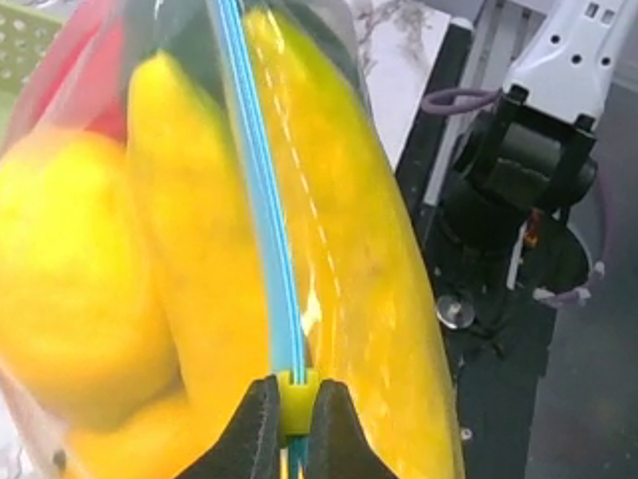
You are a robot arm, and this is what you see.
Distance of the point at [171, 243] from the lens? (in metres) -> 0.180 m from the camera.
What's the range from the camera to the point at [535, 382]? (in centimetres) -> About 56.6 cm from the camera.
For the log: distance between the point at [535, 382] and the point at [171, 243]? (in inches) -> approx 17.5 in
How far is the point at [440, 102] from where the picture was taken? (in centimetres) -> Maybe 71.4 cm.
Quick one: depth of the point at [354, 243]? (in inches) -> Close to 6.8 in.
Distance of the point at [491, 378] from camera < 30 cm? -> No
